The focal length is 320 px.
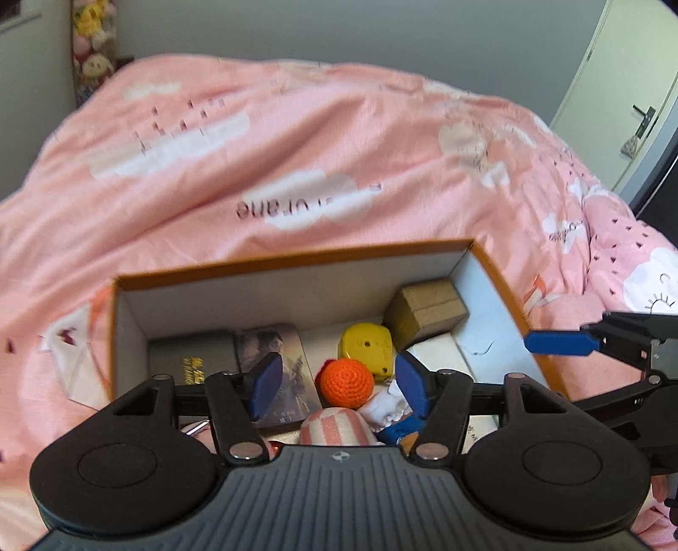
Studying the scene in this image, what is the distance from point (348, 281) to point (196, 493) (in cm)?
22.3

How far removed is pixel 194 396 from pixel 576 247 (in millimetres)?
672

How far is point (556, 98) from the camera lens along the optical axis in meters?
1.725

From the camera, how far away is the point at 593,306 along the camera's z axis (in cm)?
31.9

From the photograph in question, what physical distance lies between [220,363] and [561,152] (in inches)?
49.74

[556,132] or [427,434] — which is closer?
[427,434]

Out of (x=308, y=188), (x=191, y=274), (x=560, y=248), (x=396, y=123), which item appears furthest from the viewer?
(x=560, y=248)

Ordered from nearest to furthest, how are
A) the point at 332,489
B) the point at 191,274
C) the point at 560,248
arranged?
the point at 332,489
the point at 191,274
the point at 560,248

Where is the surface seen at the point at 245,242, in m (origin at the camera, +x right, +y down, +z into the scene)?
(-0.097, -0.042, 0.312)

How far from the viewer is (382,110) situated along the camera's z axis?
0.417 m

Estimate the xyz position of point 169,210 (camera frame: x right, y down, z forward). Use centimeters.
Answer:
(-18.1, -7.8, 29.5)

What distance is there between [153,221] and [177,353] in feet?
0.486

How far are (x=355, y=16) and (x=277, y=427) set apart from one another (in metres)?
1.945

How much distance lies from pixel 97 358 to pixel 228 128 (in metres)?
0.322

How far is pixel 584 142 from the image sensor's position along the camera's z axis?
5.428 feet

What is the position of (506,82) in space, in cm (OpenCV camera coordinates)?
(116.5, -141.3, 166.2)

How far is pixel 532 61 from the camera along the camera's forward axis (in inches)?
58.93

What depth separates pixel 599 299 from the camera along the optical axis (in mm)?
344

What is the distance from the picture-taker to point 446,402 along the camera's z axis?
82 mm

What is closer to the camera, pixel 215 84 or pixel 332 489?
pixel 332 489

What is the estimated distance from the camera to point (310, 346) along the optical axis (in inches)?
11.62

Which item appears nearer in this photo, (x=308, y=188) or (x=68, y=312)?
(x=68, y=312)

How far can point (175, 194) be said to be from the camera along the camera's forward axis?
294 mm
